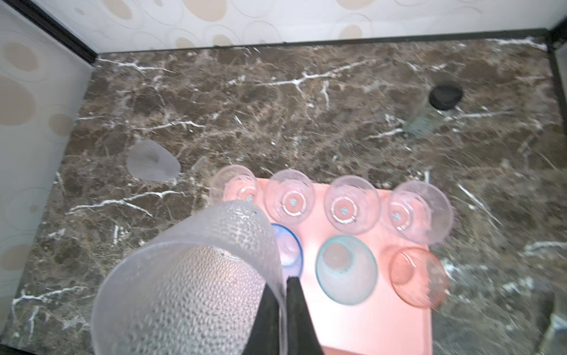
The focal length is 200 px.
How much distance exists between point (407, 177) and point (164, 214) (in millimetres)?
512

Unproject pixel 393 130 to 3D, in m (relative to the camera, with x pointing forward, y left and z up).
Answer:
(0.407, -0.225, 0.086)

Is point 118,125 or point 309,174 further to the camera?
point 118,125

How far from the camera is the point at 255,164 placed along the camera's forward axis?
1.430 feet

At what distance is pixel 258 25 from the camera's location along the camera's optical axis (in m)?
0.493

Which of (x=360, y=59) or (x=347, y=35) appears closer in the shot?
(x=360, y=59)

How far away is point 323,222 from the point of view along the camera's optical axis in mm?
384

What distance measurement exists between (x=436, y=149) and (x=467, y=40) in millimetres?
248

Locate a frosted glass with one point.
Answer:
(189, 277)

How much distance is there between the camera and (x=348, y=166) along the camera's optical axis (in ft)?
1.326

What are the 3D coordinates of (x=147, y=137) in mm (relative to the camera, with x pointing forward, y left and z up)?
(496, 340, 89)

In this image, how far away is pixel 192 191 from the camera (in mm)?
445

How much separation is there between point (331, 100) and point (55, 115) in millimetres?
757

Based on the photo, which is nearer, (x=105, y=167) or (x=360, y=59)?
(x=360, y=59)

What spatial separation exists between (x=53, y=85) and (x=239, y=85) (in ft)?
1.756

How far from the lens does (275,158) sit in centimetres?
43.2

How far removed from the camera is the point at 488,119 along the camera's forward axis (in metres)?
0.384

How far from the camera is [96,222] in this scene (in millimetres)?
463
